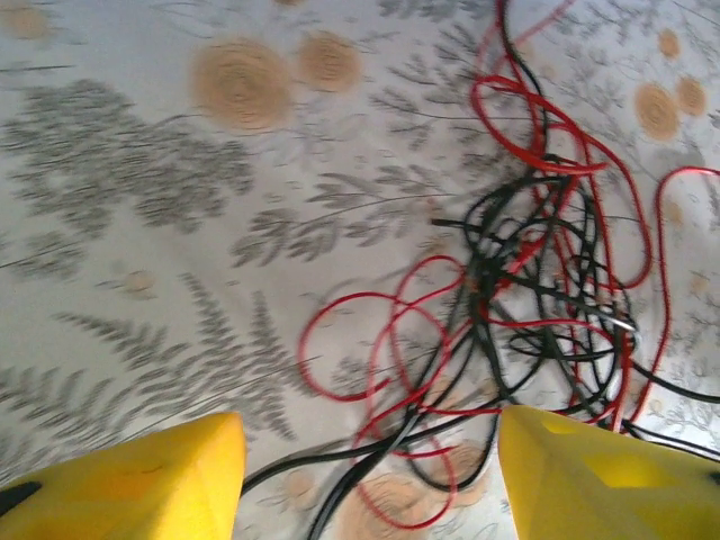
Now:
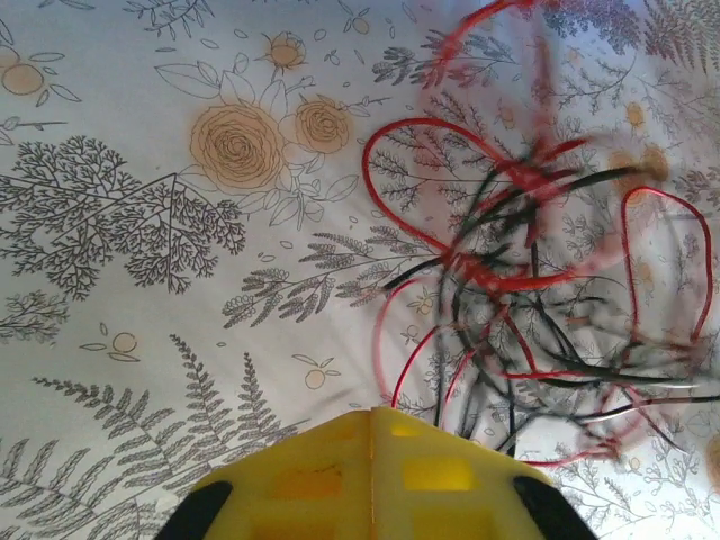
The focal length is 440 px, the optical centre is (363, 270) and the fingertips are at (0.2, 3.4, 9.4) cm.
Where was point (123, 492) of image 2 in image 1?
[146, 418]
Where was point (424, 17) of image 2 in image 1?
out of view
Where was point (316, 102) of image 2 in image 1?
[321, 40]
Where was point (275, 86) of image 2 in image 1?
[277, 23]
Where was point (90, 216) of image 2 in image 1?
[101, 159]
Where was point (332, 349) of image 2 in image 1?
[343, 288]
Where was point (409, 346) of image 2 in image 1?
[421, 286]
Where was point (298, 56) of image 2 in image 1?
out of view
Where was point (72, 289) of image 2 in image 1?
[88, 230]
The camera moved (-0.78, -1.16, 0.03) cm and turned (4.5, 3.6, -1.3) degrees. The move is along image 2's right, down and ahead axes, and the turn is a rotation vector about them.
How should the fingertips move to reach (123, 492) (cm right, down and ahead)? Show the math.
Match in image 1: (146, 418)
Lens distortion: small
Without the rotation = (146, 418) rotated by (-4.5, -3.6, 1.3) degrees = (99, 458)
Shift in y = 458 - 492 = -34 px
Pixels from centre = 458 - 270 = 188 px
Depth = (focal length * move down - pixels from centre * move ahead) / shift = (440 * (-1.16) - 188 * 0.03) / (-34) = (-510.4 - 5.64) / (-34) = -516.04 / (-34) = 15.2 cm
Right of the camera ~ -8.4 cm
Down from the camera ~ 7.8 cm
Offset = (right, down, depth) - fingertips = (-8.4, 7.8, 15.2) - (0.2, 3.4, 9.4) = (-8.6, 4.4, 5.8) cm
Would closing now pinch that exact spot? no
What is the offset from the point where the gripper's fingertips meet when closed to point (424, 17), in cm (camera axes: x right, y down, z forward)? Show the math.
Match in image 1: out of view, so can't triangulate
Depth by eye ~ 24.6 cm
Right of the camera ~ 3.4 cm
Down from the camera ~ -14.3 cm
Offset = (right, down, depth) - fingertips = (3.4, -14.3, 24.6) - (0.2, 3.4, 9.4) = (3.2, -17.7, 15.2) cm
Would closing now pinch that exact spot? no
